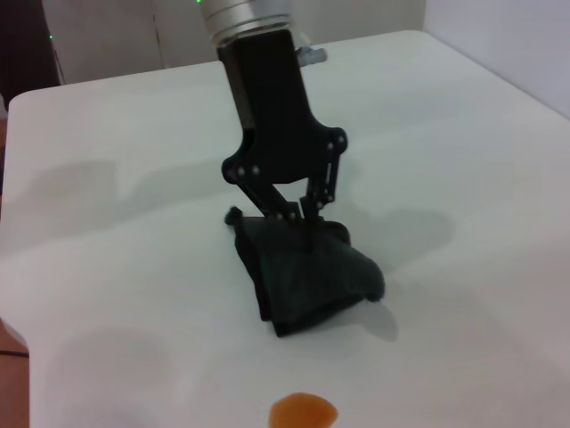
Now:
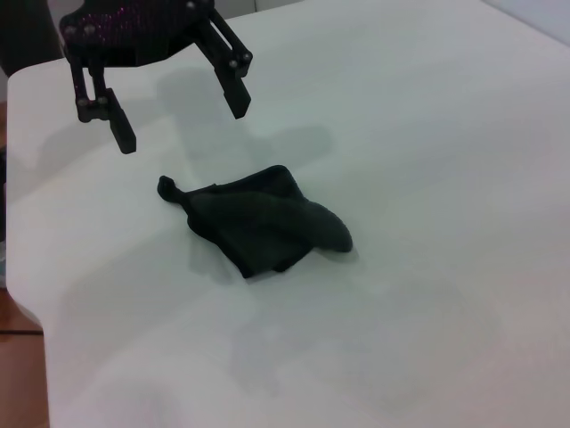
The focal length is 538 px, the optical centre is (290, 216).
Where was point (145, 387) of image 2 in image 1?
[125, 412]
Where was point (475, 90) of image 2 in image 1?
[458, 143]
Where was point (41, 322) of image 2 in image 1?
[27, 343]
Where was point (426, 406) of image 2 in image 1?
out of view
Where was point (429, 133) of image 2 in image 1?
[413, 181]
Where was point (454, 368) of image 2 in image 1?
[426, 410]
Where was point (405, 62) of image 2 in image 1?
[394, 112]
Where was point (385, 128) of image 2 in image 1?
[371, 173]
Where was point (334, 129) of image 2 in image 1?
hidden
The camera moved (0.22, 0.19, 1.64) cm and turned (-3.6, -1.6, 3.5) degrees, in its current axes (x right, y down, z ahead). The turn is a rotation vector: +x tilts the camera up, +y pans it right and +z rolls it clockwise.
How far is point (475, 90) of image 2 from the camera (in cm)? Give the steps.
Match in image 1: (458, 143)
Lens distortion: small
Corrected for the turn = (458, 143) rotated by (3.6, 1.6, -3.5) degrees = (471, 97)
Parallax in y = 97 - 90 = 7 px, too small to triangulate
Depth by eye ≈ 55.2 cm
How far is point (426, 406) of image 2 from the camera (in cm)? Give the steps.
Match in image 1: out of view, so can't triangulate
Depth by eye ≈ 30.3 cm
